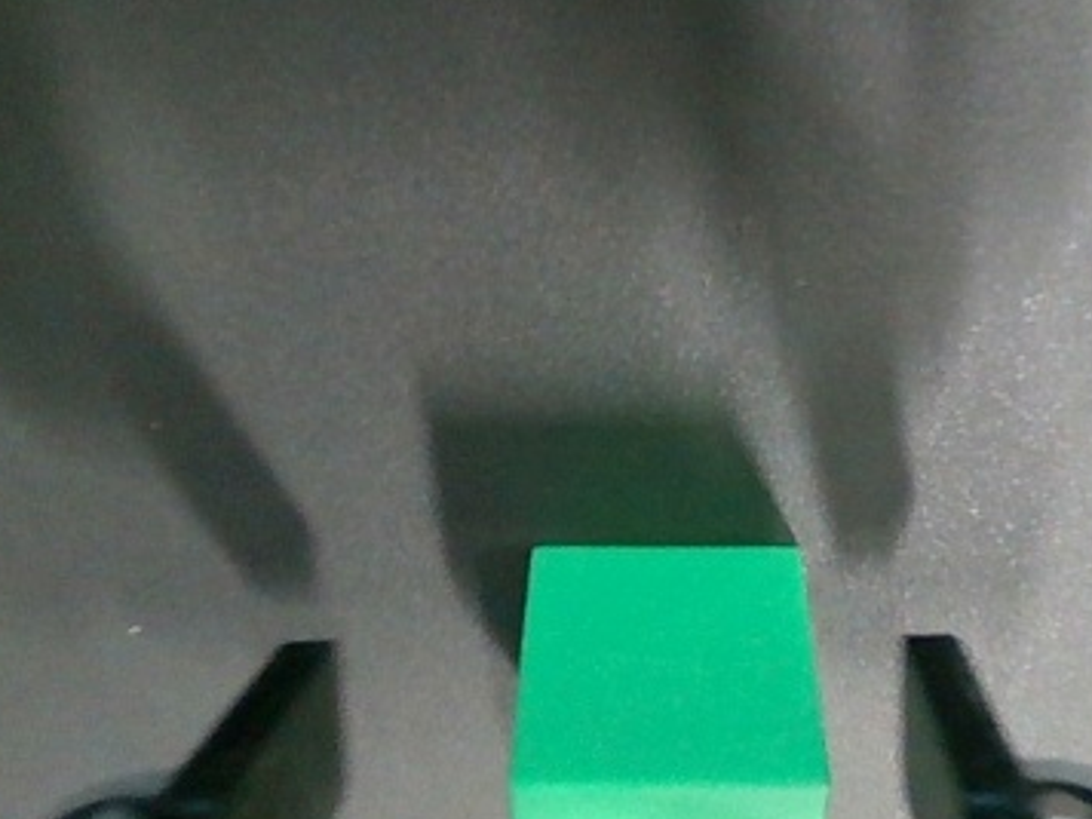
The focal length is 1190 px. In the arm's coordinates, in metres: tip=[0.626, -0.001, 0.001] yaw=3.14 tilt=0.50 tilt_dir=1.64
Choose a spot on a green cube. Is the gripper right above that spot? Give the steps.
Green cube: at (667, 731)
Where the gripper would land: (625, 735)
Gap right in the picture ≈ 0.006 m
Gap up in the picture ≈ 0.027 m
Picture right, in the arm's axes = (cos(yaw), sin(yaw)) = (cos(3.14), sin(3.14)) = (-1.000, 0.002)
Picture up, in the arm's axes = (-sin(yaw), cos(yaw)) = (-0.002, -1.000)
Move = gap right * picture right + gap up * picture up = 0.006 * (-1.000, 0.002) + 0.027 * (-0.002, -1.000) = (-0.006, -0.027) m
Goal = tip + move = (0.626, -0.001) + (-0.006, -0.027) = (0.620, -0.028) m
Length of the move = sqrt((-0.006)^2 + (-0.027)^2) = 0.028 m
Lined up (within 0.02 m)? 0.028 >= 0.02, so no
